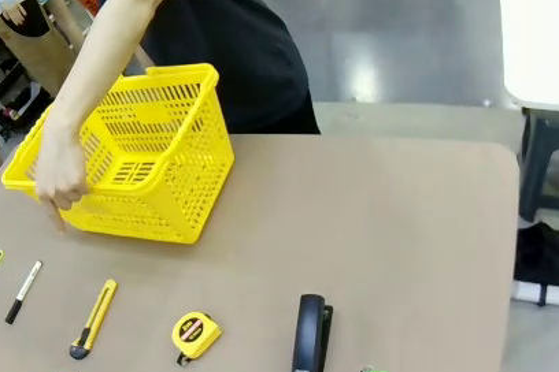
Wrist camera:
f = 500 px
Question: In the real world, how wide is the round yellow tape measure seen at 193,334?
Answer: The width of the round yellow tape measure seen at 193,334 is 6.2 cm.

